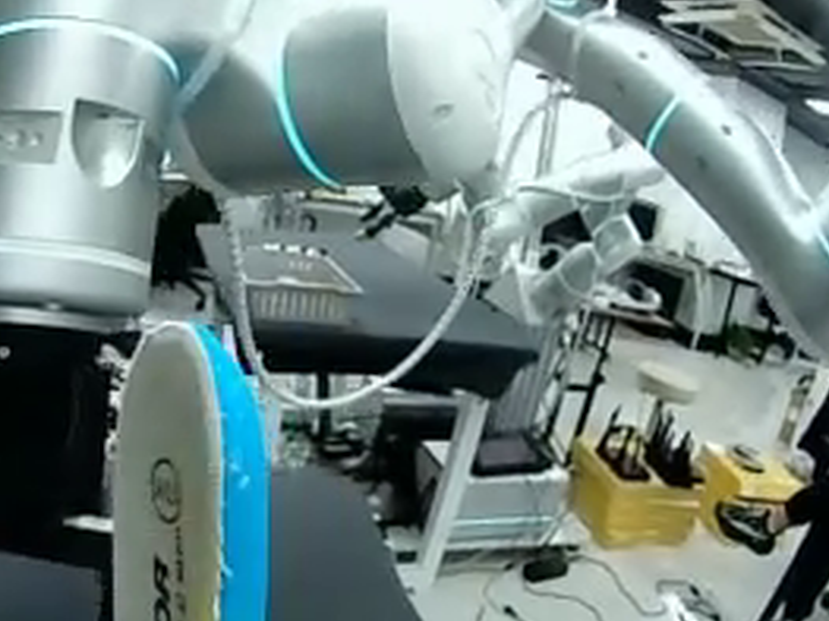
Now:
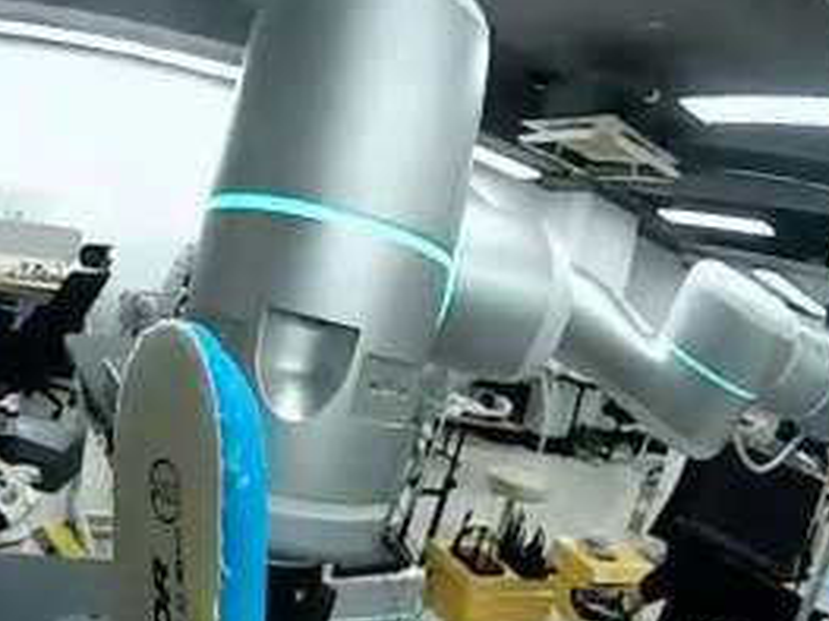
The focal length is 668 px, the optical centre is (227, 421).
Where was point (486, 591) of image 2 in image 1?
[631, 497]
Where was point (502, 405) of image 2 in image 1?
[651, 298]
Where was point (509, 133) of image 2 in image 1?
[648, 13]
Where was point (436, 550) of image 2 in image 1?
[582, 449]
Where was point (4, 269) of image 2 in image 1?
hidden
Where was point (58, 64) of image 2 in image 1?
out of view
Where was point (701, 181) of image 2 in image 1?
out of view
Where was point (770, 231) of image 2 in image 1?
out of view
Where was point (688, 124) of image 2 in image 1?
out of view
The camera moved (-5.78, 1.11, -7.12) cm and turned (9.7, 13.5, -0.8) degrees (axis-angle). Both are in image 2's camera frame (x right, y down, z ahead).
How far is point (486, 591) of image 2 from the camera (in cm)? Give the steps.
Same point in image 1: (631, 497)
Lens distortion: too large to triangulate
Estimated depth ≈ 221.0 cm
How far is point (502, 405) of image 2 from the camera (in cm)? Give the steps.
Same point in image 1: (651, 298)
Lens distortion: too large to triangulate
Estimated depth ≈ 257.4 cm
